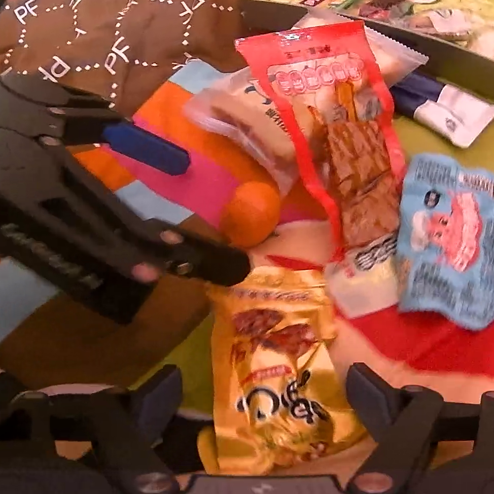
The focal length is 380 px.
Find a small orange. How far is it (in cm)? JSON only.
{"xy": [250, 217], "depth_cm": 19.5}
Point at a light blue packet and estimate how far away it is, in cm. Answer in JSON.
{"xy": [456, 210], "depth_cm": 17.2}
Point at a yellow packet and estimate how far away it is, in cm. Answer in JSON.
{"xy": [284, 410], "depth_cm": 13.8}
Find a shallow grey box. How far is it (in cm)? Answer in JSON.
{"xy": [458, 62], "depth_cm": 19.1}
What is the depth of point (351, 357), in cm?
16.1
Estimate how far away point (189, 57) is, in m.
0.302
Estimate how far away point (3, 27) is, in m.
0.274
